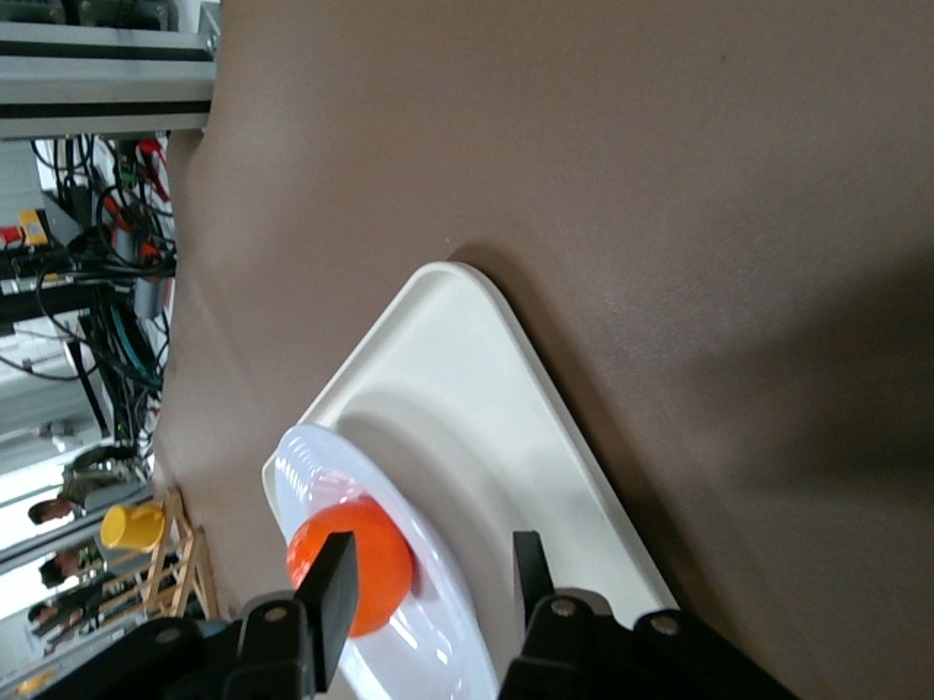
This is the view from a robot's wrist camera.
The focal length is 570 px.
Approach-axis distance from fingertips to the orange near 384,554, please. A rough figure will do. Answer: The orange near 384,554 is 14 centimeters ahead.
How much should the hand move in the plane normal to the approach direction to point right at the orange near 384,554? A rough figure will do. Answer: Go 3 centimeters to the left and 7 centimeters down.
